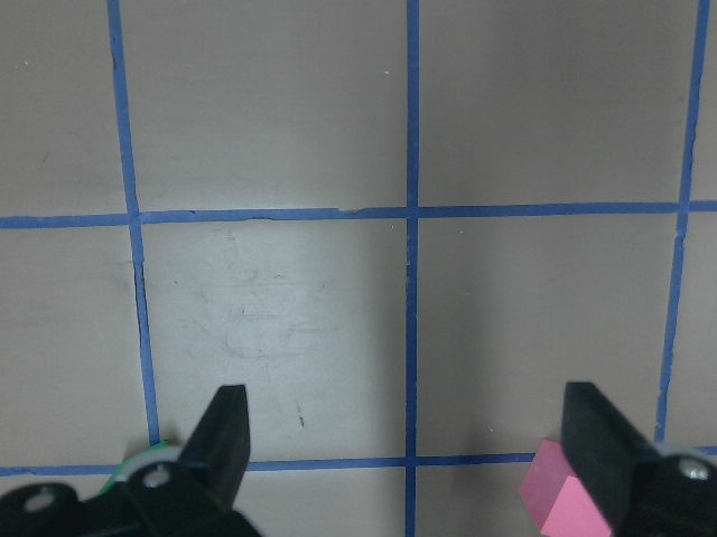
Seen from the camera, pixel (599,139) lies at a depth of 44 centimetres.
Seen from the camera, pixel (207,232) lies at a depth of 45 centimetres.
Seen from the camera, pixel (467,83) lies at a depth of 43 centimetres.
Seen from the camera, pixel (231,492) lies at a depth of 13 centimetres.
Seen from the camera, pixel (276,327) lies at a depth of 47 centimetres.
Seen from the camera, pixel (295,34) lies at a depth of 42 centimetres.
